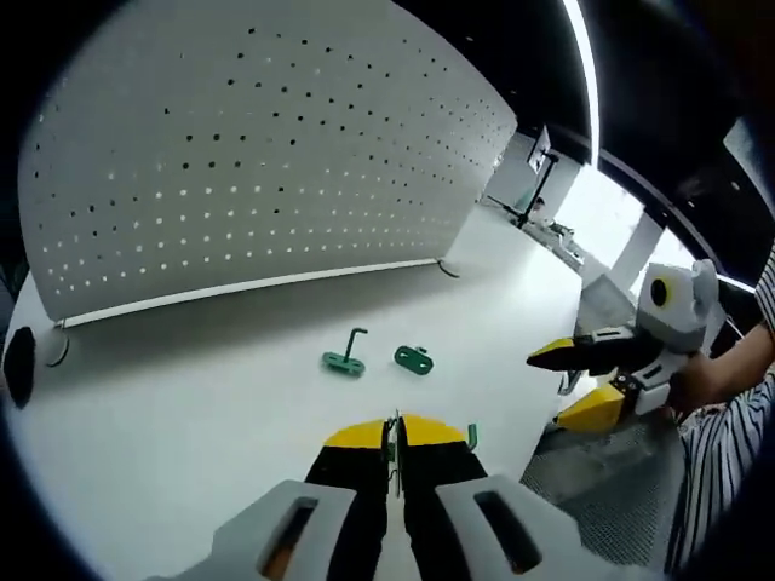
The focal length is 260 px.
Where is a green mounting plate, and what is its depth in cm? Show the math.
Location: (413, 360)
Edge pixels: (398, 350), (431, 367)
Apparent size = sqrt((431 - 398)^2 + (367 - 350)^2) = 37 px
Actual size ≈ 4.2 cm
Distance = focal length * actual size / apparent size = 260 * 4.2 / 37 = 29.5 cm
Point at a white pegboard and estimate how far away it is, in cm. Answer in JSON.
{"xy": [227, 142], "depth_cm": 16.1}
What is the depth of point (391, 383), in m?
0.26
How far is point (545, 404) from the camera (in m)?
0.31
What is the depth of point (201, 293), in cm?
24.5
